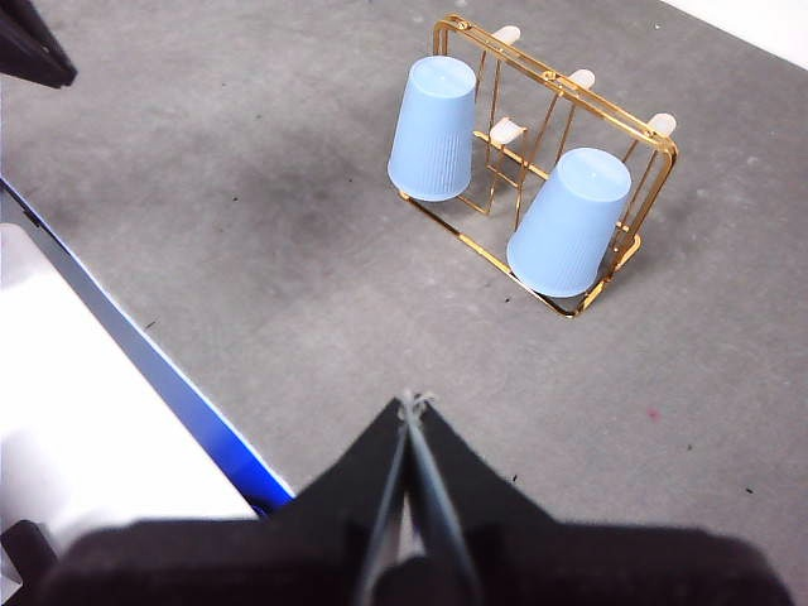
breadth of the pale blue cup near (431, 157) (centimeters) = 7
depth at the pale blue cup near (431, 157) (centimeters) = 50
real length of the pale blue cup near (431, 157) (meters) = 0.12
